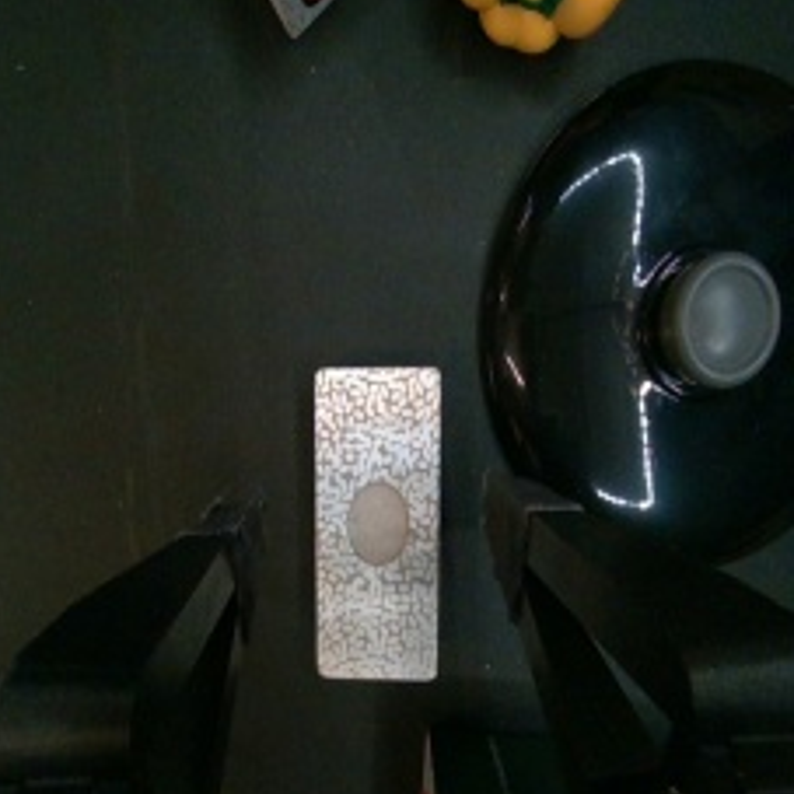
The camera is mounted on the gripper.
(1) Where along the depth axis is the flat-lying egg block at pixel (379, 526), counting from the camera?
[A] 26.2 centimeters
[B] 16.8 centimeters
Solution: [B] 16.8 centimeters
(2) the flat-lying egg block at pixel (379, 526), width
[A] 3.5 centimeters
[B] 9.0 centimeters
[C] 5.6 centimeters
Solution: [A] 3.5 centimeters
